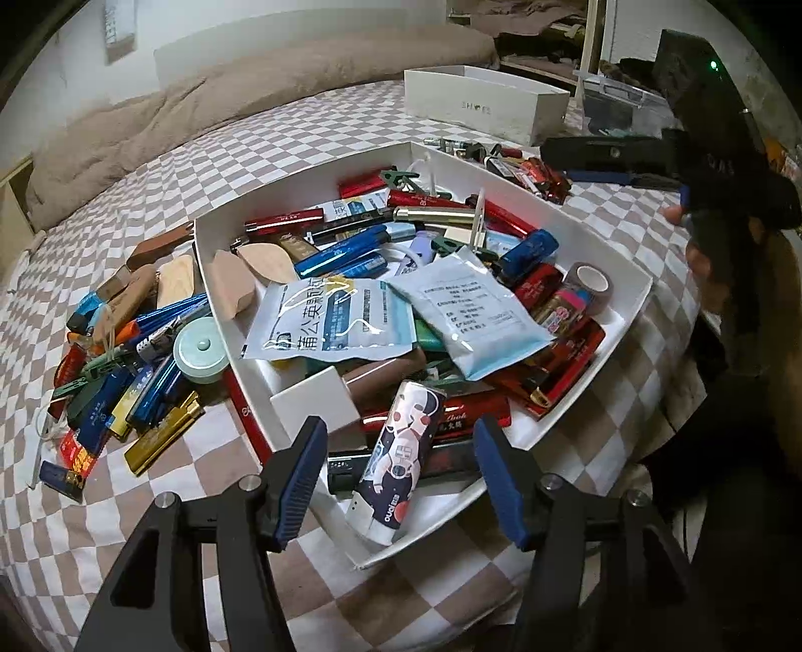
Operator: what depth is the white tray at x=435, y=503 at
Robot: Approx. 14.5 centimeters
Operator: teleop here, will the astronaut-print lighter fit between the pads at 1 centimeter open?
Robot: No
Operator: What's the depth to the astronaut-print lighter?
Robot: Approx. 12.7 centimeters
